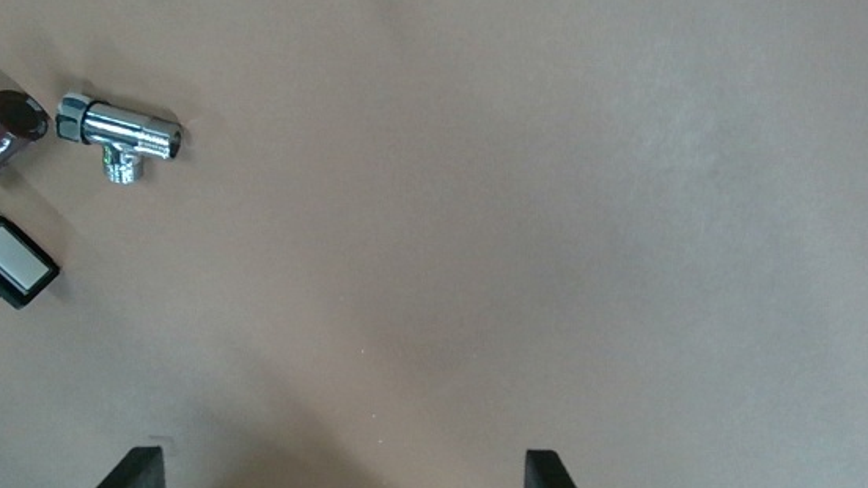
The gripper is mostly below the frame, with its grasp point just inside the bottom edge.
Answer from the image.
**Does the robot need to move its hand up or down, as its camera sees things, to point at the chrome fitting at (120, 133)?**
up

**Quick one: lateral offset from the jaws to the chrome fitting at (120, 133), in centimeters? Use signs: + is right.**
-12.1

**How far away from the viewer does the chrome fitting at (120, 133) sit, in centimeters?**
30.4

